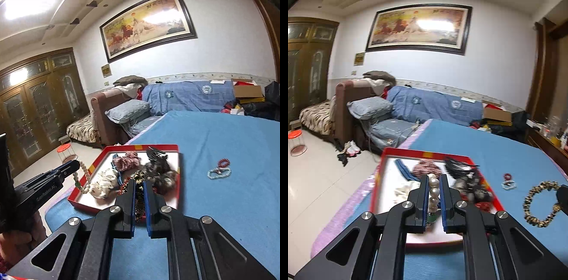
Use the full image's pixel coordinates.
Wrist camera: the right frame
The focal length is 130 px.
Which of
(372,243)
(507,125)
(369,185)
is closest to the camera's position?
(372,243)

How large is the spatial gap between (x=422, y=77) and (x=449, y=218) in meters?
2.287

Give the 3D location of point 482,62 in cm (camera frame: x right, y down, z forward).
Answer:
(83.4, -121.8, 168.5)

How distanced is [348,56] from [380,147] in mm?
2610

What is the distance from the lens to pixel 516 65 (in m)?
1.499

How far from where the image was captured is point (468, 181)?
0.279 meters

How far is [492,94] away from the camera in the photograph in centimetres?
183.0

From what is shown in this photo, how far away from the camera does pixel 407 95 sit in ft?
6.413

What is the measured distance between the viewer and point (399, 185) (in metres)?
0.282

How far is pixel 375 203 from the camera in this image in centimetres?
22.9

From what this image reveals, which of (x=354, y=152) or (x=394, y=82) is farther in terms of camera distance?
(x=394, y=82)

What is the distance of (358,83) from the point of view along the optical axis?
152.3cm

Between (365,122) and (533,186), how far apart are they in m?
1.739

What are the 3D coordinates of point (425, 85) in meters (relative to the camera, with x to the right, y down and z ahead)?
(-0.056, -0.906, 2.093)

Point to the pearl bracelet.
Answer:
[433, 194]

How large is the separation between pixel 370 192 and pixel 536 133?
154.2 cm

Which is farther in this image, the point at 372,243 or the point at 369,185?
the point at 369,185

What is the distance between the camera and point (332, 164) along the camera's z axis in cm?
137.8
